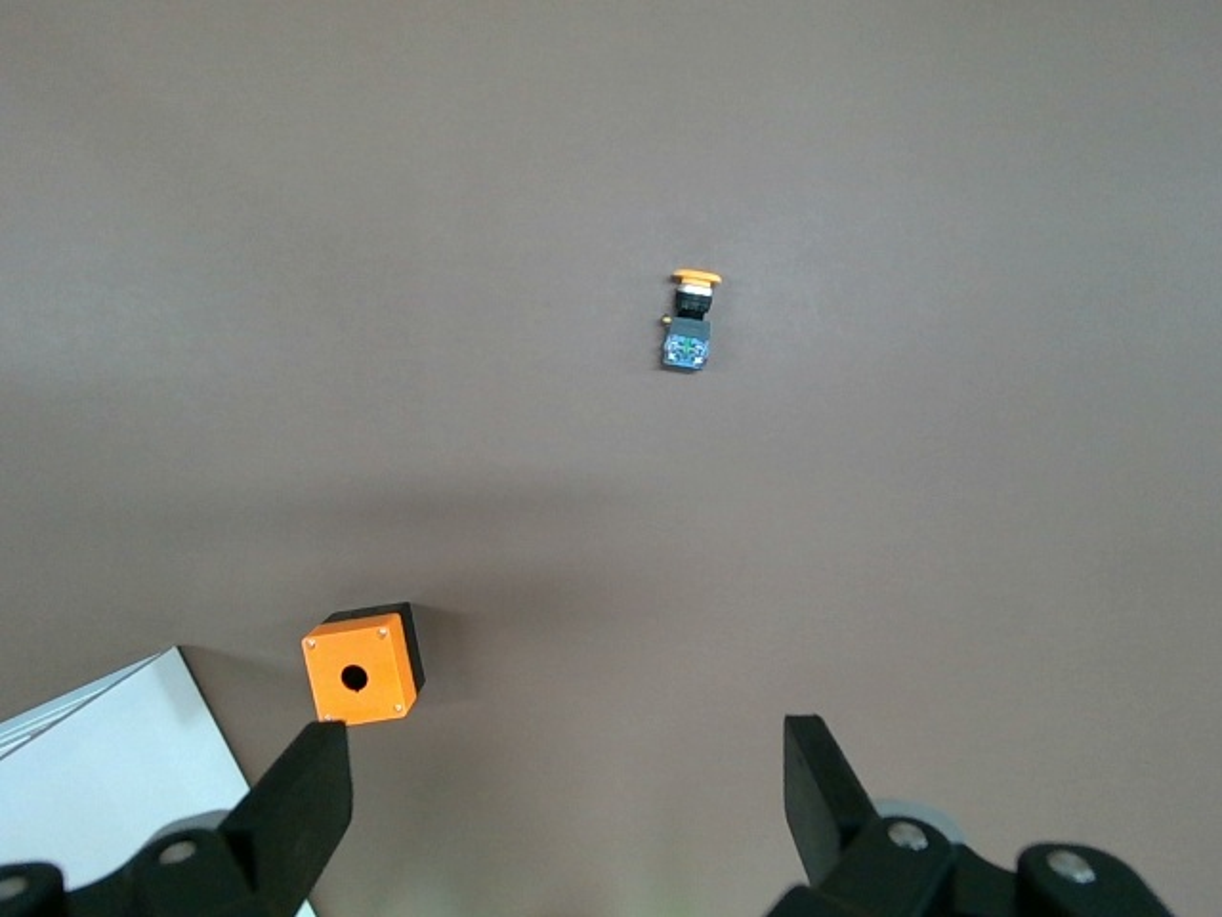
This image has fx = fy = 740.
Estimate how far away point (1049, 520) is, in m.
0.636
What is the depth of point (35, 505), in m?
0.633
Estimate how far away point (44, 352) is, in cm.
61.7
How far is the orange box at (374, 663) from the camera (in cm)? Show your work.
Physical size ≈ 8.6 cm
Opposite edges: (309, 676), (418, 655)
Size in pixels = sqrt((418 - 309)^2 + (676 - 655)^2) = 111 px
Distance = focal length * physical size / size in pixels = 740 * 8.6 / 111 = 57.3 cm
